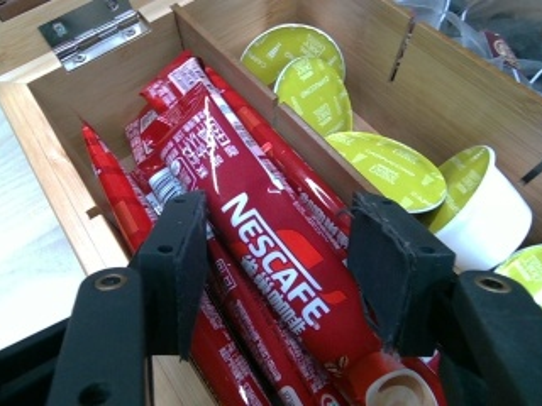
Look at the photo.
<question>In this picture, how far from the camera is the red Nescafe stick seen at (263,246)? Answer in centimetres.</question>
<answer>Somewhere near 9.7 cm.</answer>
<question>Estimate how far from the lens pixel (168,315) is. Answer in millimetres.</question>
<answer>Looks like 69 mm.</answer>
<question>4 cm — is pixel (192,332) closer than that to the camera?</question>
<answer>No</answer>
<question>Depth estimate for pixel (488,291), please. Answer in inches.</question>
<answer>2.5 in or so.</answer>
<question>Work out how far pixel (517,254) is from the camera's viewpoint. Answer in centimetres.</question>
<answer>Roughly 13.7 cm from the viewpoint.</answer>
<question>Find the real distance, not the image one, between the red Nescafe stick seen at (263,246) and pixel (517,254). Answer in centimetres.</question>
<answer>~9.9 cm</answer>
